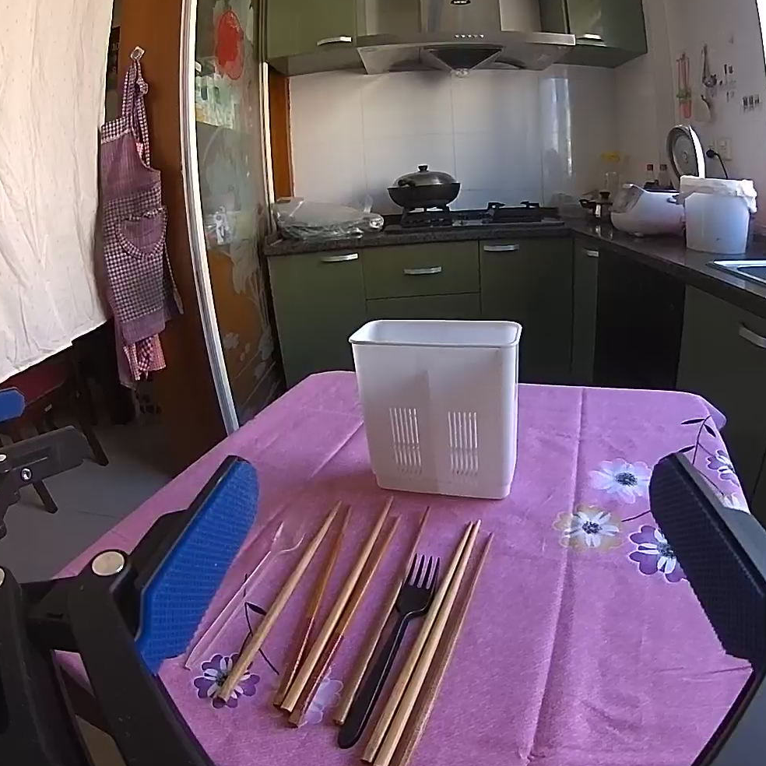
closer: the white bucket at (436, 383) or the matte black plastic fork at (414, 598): the matte black plastic fork
